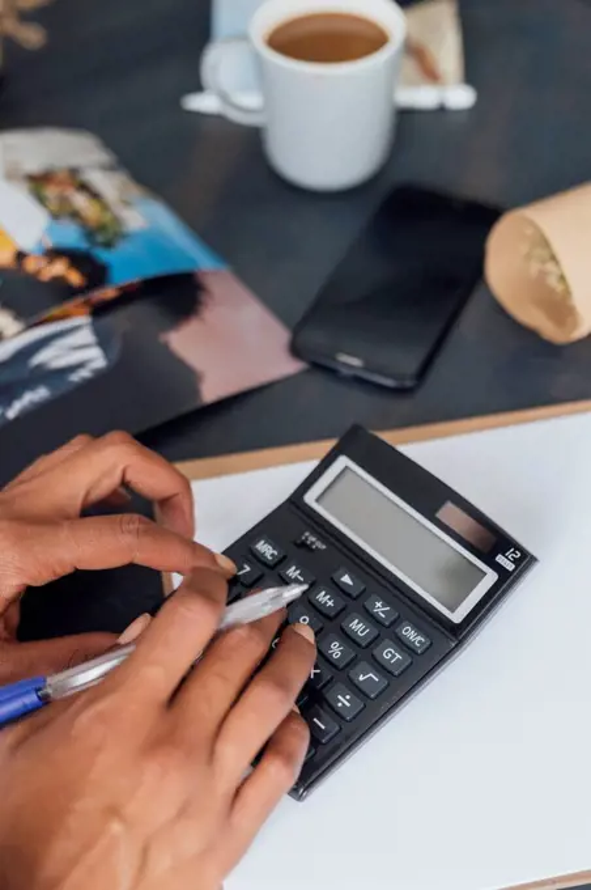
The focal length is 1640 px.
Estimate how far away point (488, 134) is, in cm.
89.6
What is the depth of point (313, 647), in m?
0.641
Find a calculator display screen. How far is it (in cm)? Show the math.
Pixel: (403, 541)
Edges: (324, 479), (479, 598)
Size in the image = √((479 − 324)² + (598 − 479)²) = 195 px
True size ≈ 8.1 cm
Distance = focal length × true size / size in the image = 1640 × 8.1 / 195 = 68.1 cm
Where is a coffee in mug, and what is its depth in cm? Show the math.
Pixel: (327, 38)
Edges: (267, 39), (387, 35)
Size in the image = √((387 − 267)² + (39 − 35)²) = 120 px
True size ≈ 6.2 cm
Distance = focal length × true size / size in the image = 1640 × 6.2 / 120 = 84.7 cm
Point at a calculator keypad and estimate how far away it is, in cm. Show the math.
Pixel: (344, 636)
Edges: (281, 508), (378, 717)
Size in the image = √((378 − 281)² + (717 − 508)²) = 230 px
True size ≈ 9.2 cm
Distance = focal length × true size / size in the image = 1640 × 9.2 / 230 = 65.6 cm
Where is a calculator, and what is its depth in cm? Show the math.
Pixel: (375, 587)
Edges: (302, 799), (404, 456)
Size in the image = √((404 − 302)² + (799 − 456)²) = 358 px
True size ≈ 14.6 cm
Distance = focal length × true size / size in the image = 1640 × 14.6 / 358 = 66.9 cm
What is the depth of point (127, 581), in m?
0.694
